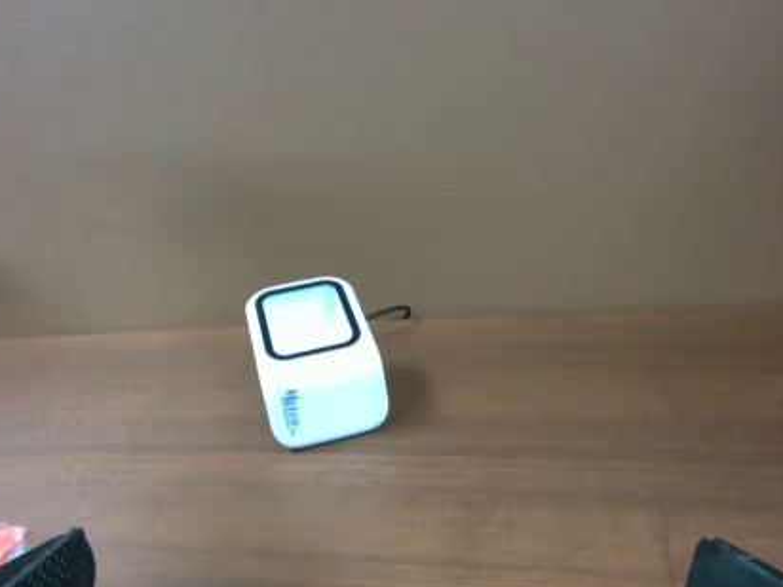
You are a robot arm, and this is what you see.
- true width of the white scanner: 3.4 in
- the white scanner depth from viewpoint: 18.2 in
